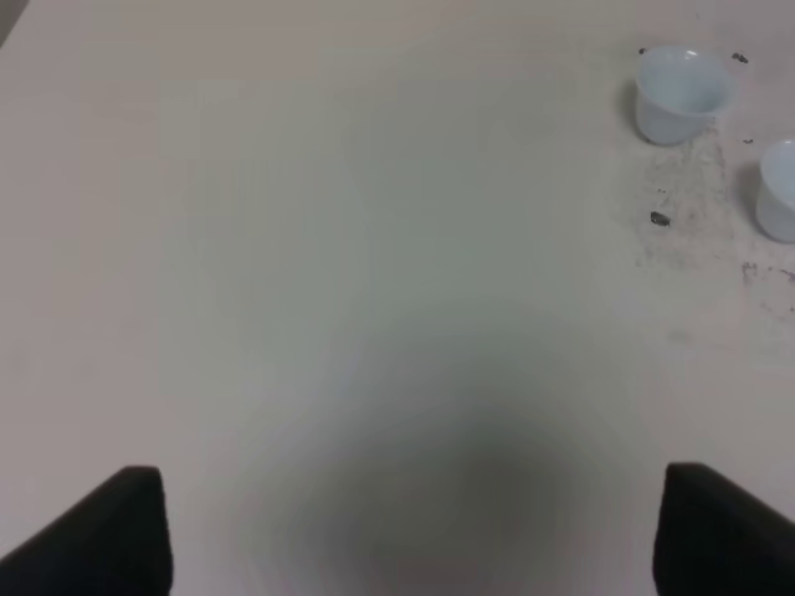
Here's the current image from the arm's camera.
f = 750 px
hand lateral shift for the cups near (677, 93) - 6.5 in right.
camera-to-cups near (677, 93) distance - 18.1 in.
